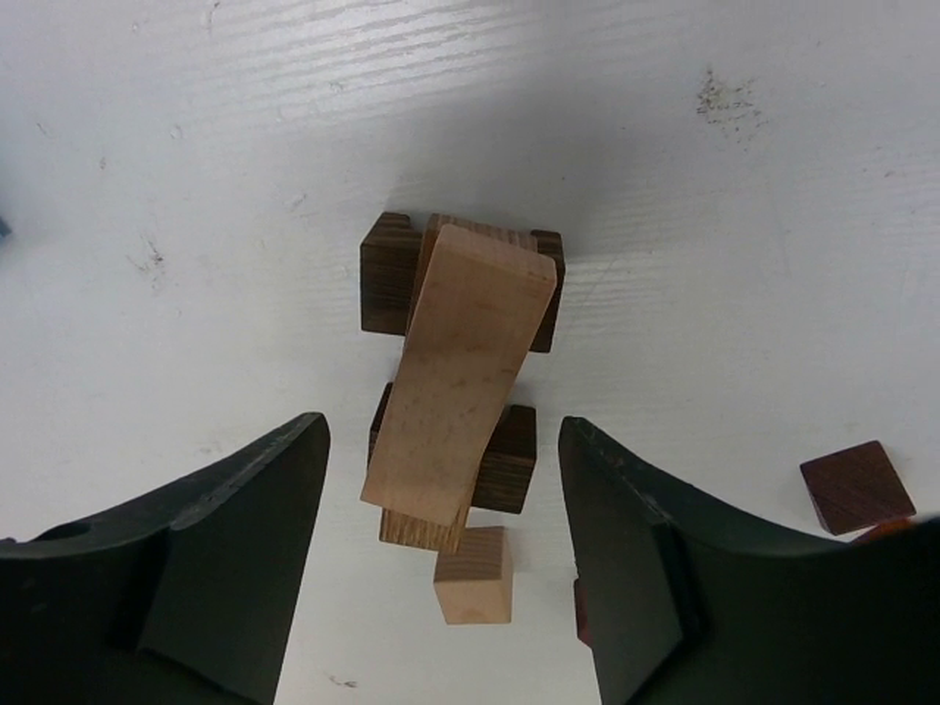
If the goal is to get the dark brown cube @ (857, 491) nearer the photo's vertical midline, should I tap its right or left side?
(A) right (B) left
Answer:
(A) right
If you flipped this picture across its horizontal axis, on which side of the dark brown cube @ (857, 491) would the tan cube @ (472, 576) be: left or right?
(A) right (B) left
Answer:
(B) left
